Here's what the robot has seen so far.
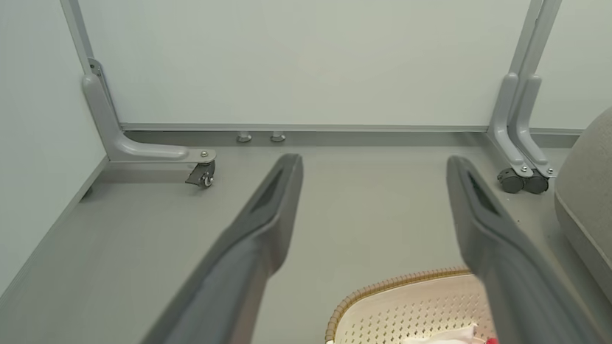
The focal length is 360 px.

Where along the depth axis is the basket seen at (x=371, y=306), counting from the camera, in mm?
Estimated at 476 mm.
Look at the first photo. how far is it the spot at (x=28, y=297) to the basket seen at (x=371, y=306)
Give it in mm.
Best guess: 560 mm.
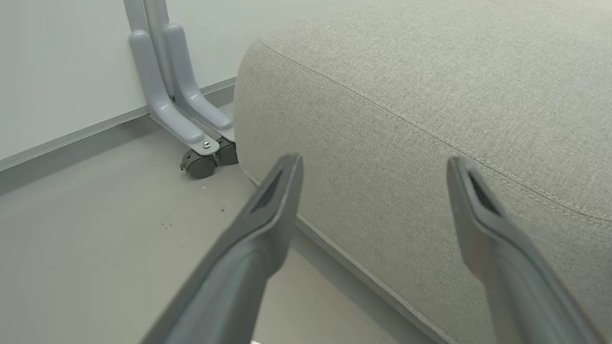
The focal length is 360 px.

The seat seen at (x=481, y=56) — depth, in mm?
Somewhere near 403 mm.
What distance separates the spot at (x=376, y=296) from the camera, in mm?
The camera is 567 mm from the spot at (x=376, y=296).
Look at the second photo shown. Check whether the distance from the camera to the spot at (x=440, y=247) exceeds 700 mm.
no
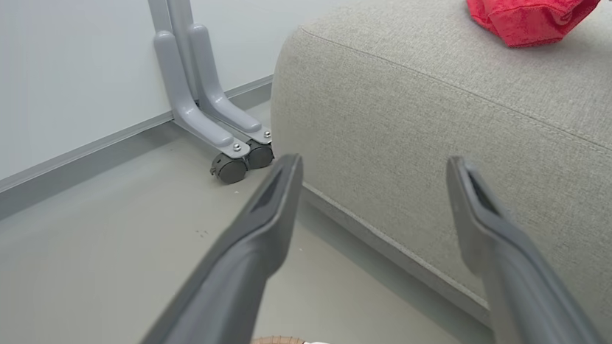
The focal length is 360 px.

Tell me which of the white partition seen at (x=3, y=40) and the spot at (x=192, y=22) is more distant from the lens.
That would be the spot at (x=192, y=22).
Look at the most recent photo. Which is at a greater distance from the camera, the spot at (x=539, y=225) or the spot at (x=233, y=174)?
The spot at (x=233, y=174).
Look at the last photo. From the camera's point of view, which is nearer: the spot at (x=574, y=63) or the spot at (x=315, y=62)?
The spot at (x=574, y=63), it seems.
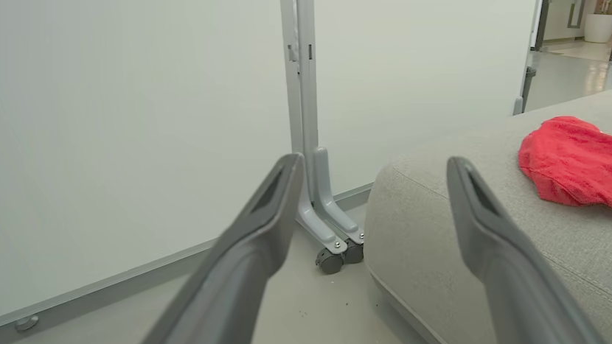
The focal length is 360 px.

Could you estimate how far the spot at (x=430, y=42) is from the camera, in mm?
Around 1009 mm.
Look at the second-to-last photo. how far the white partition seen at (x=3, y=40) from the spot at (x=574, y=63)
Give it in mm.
About 714 mm.
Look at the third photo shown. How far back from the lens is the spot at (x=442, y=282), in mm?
Roughly 429 mm.
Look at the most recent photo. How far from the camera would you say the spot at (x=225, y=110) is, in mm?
It's about 794 mm away.
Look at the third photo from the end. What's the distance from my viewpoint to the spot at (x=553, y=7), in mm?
It's about 572 mm away.
